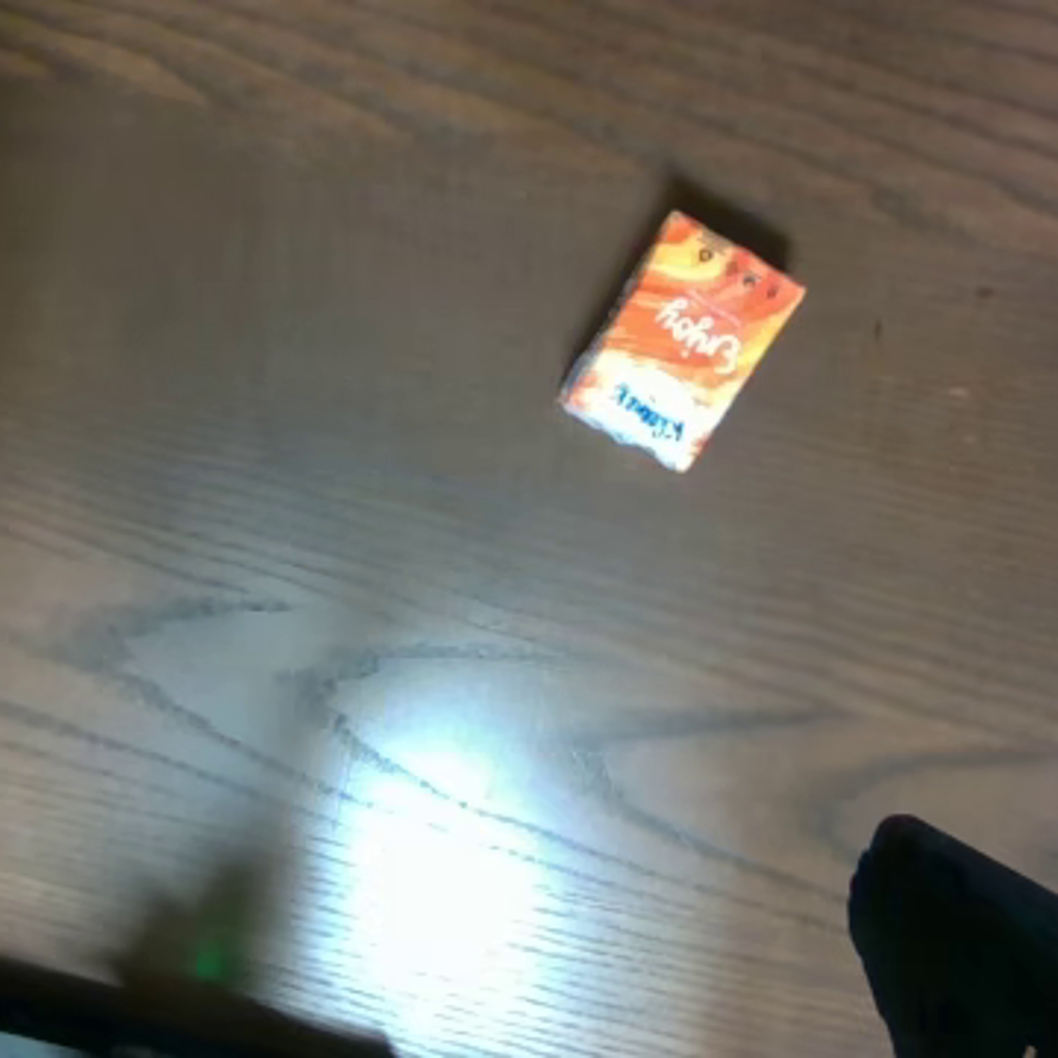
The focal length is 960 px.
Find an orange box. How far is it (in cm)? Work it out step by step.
Location: (709, 304)
Edge pixels: (621, 441), (740, 248)
Apparent span = √((740 - 621)² + (441 - 248)²) = 227 px
Physical span ≈ 7.3 cm
Distance = focal length × physical span / apparent span = 960 × 7.3 / 227 = 30.9 cm
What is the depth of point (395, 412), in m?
0.366
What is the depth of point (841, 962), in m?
0.391
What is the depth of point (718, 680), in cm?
37.4
